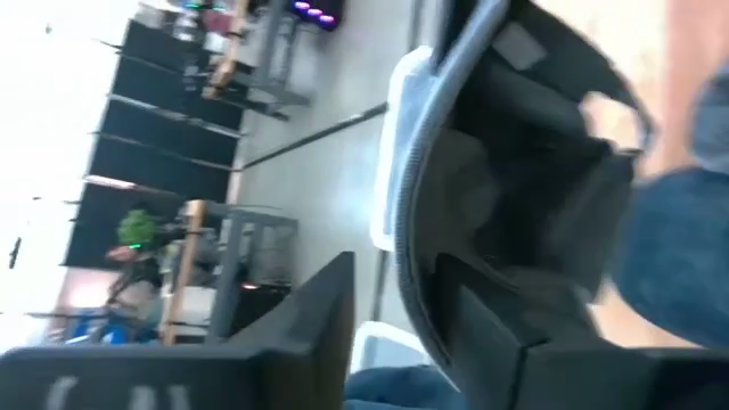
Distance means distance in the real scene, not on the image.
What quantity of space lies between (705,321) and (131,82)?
5.02 metres

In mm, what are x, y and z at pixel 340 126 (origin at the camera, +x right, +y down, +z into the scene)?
(-214, -645, 2931)

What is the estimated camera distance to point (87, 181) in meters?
3.94

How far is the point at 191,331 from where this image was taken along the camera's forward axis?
2.96 meters

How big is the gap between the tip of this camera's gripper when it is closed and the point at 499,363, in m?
0.04

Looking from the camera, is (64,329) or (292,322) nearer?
(292,322)

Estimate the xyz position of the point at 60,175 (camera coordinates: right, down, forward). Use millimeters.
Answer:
(-3207, -338, 3821)

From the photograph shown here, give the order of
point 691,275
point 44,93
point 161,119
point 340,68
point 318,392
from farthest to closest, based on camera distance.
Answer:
point 161,119
point 44,93
point 340,68
point 691,275
point 318,392

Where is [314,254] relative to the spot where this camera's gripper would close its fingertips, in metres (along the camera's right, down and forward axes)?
(-0.409, 0.336, 2.721)

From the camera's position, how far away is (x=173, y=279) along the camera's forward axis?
269.9cm

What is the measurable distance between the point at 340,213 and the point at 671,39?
2347mm

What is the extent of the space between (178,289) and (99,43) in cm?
303.2

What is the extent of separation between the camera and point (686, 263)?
0.29 m

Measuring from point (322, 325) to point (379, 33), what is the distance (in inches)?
116.41

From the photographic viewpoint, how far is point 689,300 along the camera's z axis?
11.27 inches

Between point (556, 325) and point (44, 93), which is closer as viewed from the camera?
point (556, 325)

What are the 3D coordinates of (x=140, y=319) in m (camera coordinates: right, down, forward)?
(-1.817, 0.893, 2.934)

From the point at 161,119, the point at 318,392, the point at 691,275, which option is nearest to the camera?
the point at 318,392

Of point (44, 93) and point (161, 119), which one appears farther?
point (161, 119)

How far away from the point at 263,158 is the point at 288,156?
2.633ft

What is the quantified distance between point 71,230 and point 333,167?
3.04 m

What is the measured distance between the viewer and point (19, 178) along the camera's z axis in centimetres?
363.6

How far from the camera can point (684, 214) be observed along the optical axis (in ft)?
1.00

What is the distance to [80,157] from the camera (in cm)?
390.6

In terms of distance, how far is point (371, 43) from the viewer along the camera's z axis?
278.1 centimetres

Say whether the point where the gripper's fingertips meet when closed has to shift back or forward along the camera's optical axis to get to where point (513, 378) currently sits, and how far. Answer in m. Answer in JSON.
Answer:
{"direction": "back", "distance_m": 0.047}

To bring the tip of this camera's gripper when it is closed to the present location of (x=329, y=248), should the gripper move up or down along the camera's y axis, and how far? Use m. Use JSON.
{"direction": "down", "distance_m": 0.274}
